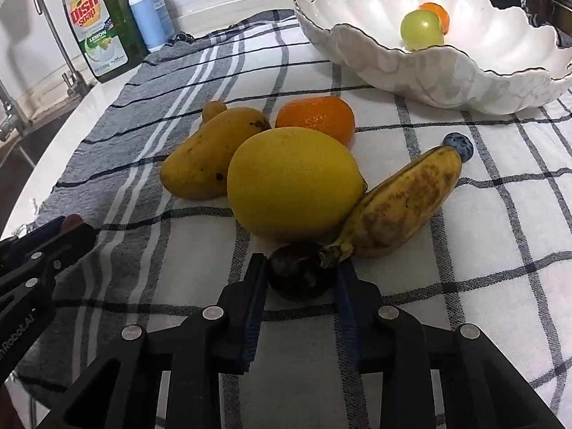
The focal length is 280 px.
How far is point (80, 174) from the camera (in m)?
0.213
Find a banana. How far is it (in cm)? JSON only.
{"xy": [405, 207], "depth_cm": 11.5}
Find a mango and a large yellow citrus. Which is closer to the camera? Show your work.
Mango: at (210, 158), depth ≈ 14.8 cm
Large yellow citrus: at (293, 189), depth ≈ 10.6 cm
Depths: 10.6 < 14.8
Closer to the camera: large yellow citrus
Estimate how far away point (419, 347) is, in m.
0.057
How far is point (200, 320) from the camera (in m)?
0.069
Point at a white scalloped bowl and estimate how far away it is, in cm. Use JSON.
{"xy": [497, 77], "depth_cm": 12.1}
